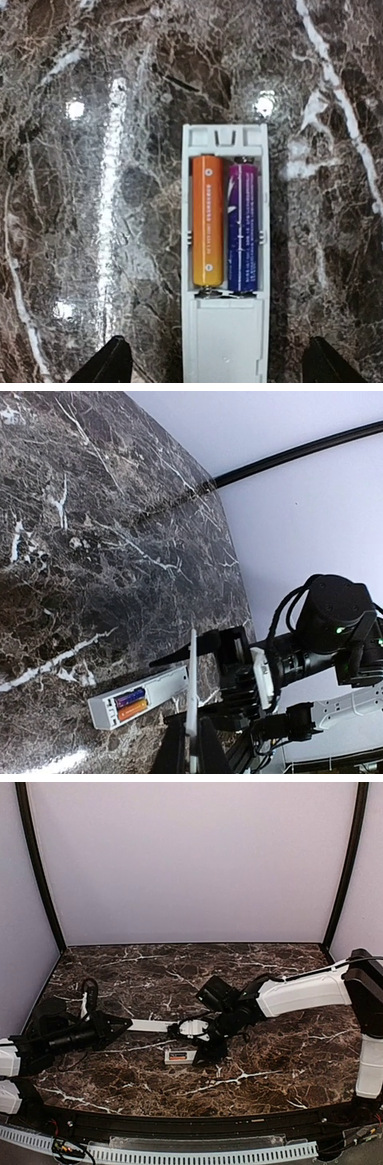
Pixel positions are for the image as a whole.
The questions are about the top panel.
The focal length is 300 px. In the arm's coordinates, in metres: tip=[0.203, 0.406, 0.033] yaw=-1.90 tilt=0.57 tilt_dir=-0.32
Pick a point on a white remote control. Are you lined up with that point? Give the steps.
White remote control: at (224, 332)
Spot straight below the gripper: (218, 353)
Error right in the picture: about 0.002 m
Error up in the picture: about 0.007 m
Picture right, in the arm's axes = (cos(yaw), sin(yaw)) = (cos(-1.90), sin(-1.90)) = (-0.323, -0.946)
Picture up, in the arm's axes = (-sin(yaw), cos(yaw)) = (0.946, -0.323)
Move = error right * picture right + error up * picture up = 0.002 * (-0.323, -0.946) + 0.007 * (0.946, -0.323) = (0.006, -0.004) m
New position = tip + move = (0.203, 0.406) + (0.006, -0.004) = (0.209, 0.402) m
Length of the move = sqrt(0.006^2 + (-0.004)^2) = 0.007 m
Lined up (within 0.02 m)? 0.007 < 0.02, so yes
